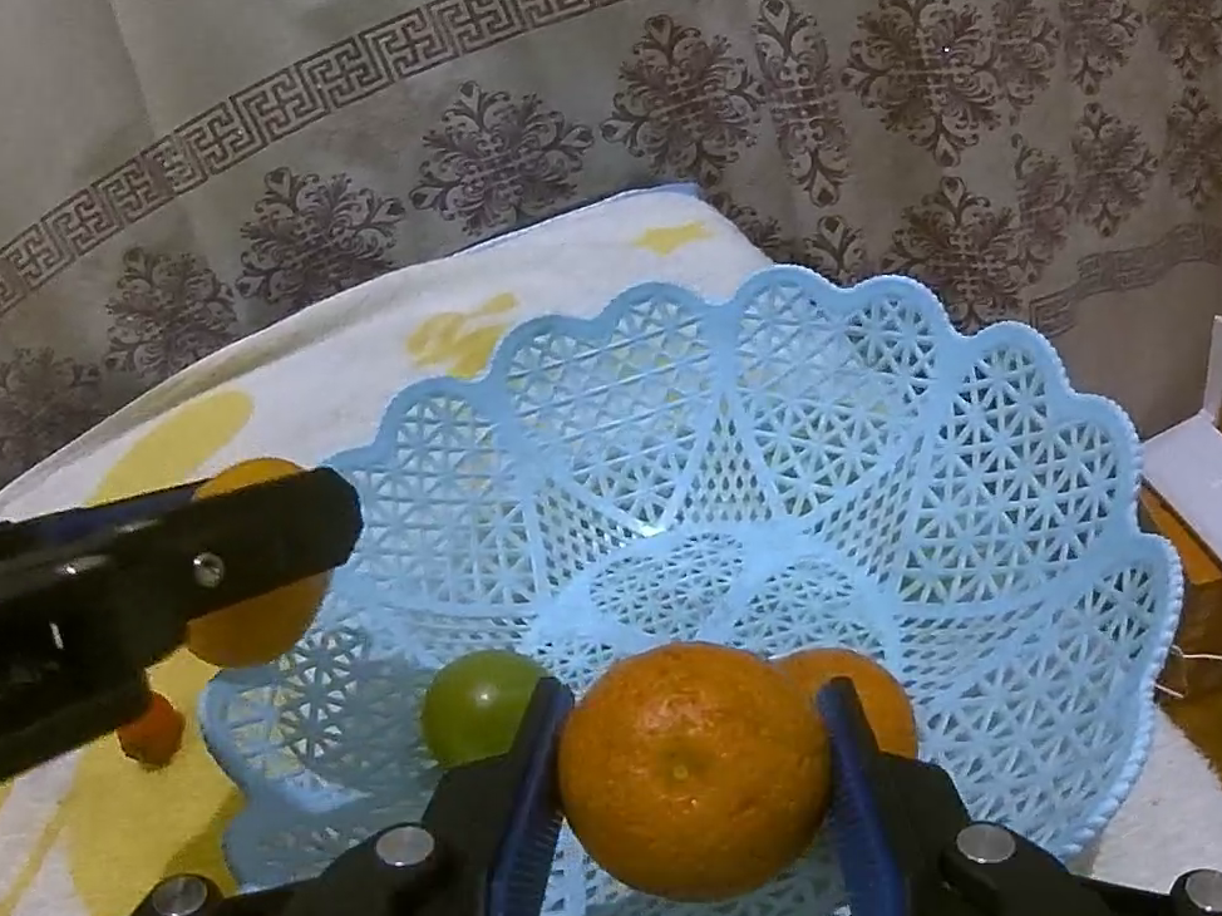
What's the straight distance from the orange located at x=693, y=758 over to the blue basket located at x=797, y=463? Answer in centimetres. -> Looks like 15 cm.
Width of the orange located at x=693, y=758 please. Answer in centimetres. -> My estimate is 4 cm.
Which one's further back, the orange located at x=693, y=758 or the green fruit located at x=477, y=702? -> The green fruit is deeper.
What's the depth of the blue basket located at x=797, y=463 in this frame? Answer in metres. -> Looks like 0.23 m.
